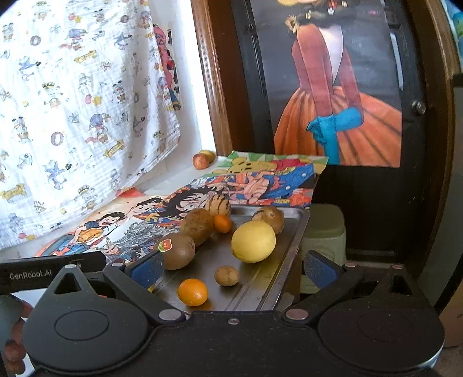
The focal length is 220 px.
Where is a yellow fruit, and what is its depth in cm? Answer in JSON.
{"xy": [254, 240], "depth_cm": 25.9}
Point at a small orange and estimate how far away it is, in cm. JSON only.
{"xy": [192, 292], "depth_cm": 21.5}
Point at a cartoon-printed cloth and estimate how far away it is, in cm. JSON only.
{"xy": [89, 119], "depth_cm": 42.7}
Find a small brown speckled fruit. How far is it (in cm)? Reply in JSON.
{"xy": [227, 275], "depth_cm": 23.9}
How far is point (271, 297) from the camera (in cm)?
20.2
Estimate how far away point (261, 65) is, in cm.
81.6
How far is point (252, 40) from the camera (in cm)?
77.2
